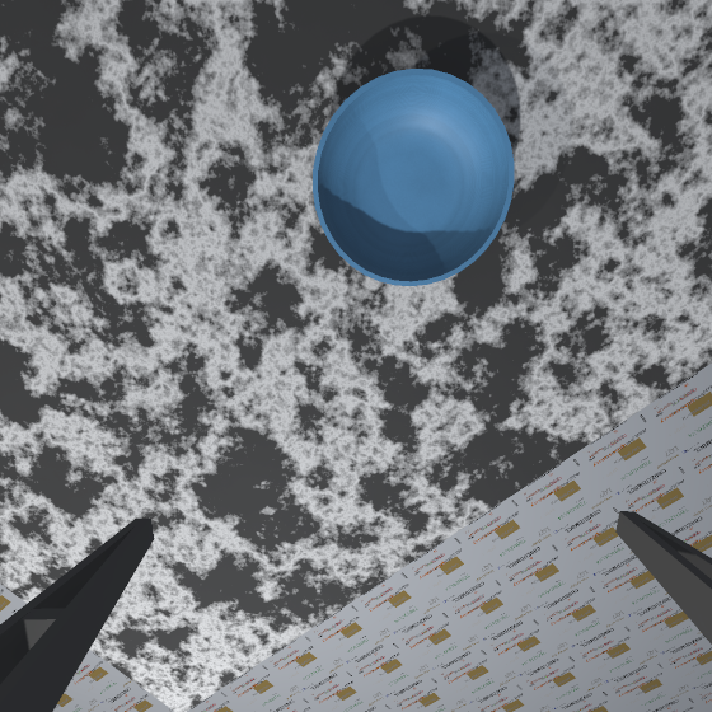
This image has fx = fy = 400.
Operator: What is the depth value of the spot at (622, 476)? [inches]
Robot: 51.2 inches
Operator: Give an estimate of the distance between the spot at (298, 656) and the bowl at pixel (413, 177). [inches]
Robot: 73.1 inches
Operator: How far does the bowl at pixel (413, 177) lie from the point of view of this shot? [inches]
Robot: 10.0 inches
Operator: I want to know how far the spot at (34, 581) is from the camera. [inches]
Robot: 14.3 inches
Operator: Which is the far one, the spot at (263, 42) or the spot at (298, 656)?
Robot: The spot at (298, 656)
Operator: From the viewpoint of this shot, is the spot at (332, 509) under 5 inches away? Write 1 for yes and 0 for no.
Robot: 0
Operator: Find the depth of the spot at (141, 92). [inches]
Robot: 9.8 inches
